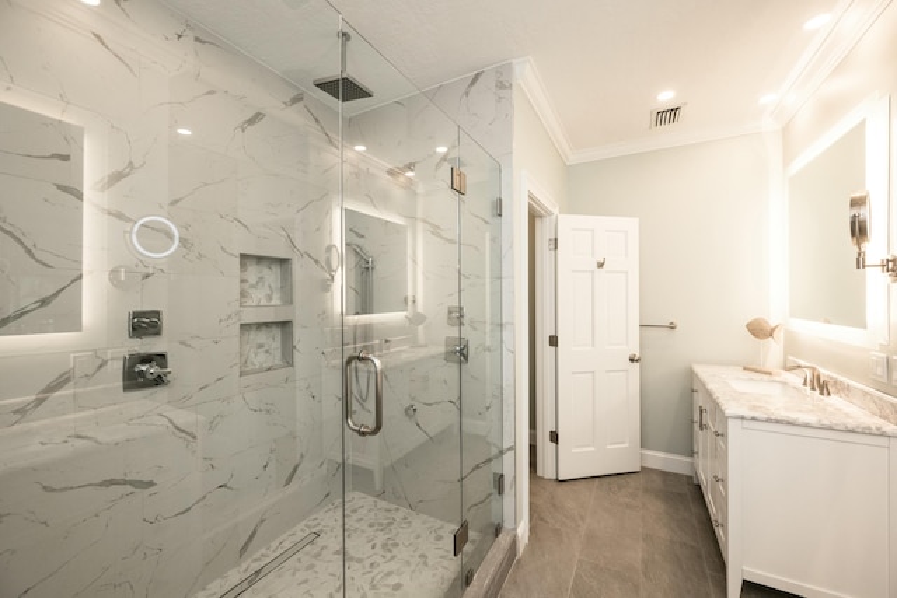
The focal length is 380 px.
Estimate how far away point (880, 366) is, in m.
1.67
